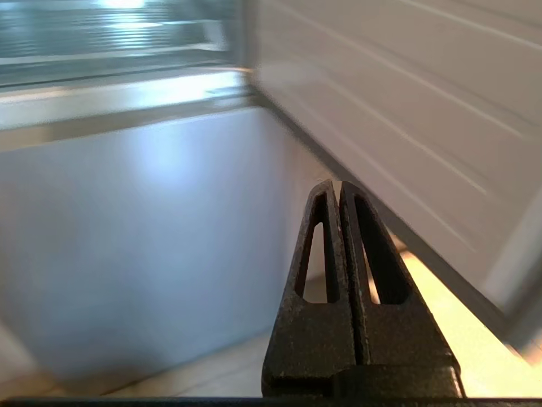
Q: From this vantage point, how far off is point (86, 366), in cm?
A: About 92.6 cm
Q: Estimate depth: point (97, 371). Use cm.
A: About 94.7 cm
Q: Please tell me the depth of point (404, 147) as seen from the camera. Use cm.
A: About 38.1 cm
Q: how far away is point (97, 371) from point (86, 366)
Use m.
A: About 0.035 m
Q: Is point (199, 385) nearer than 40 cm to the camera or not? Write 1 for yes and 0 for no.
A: 0
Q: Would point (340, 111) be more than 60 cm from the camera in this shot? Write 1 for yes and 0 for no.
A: 0
